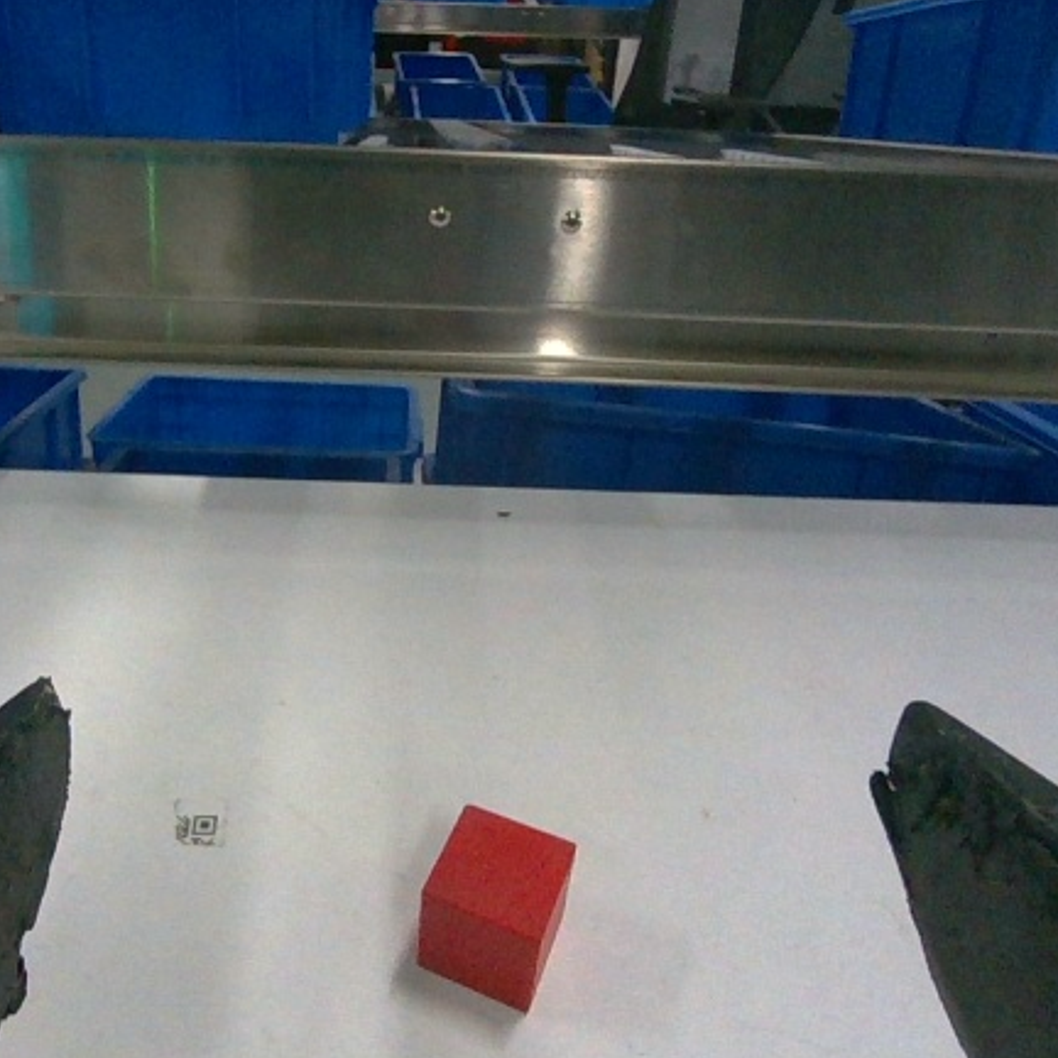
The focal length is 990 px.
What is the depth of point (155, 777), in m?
0.356
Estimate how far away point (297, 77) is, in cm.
87.5
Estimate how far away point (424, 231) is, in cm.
43.4
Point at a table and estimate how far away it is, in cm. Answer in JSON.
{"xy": [615, 630], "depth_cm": 44.0}
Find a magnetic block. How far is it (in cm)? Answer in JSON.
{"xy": [498, 902], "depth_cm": 27.4}
